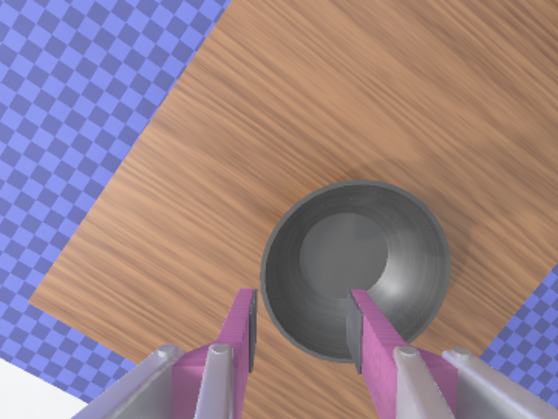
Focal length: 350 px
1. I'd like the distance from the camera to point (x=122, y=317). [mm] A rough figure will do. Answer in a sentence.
Looking through the camera, point (x=122, y=317) is about 250 mm away.
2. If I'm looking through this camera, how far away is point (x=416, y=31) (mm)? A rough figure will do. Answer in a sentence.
The camera's distance to point (x=416, y=31) comes out to 218 mm.
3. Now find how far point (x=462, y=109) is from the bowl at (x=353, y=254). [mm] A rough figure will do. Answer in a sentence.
The real-world distance between the bowl at (x=353, y=254) and point (x=462, y=109) is approximately 122 mm.
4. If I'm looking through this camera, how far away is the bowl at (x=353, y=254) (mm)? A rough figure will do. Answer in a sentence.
The z-distance from the camera to the bowl at (x=353, y=254) is 245 mm.
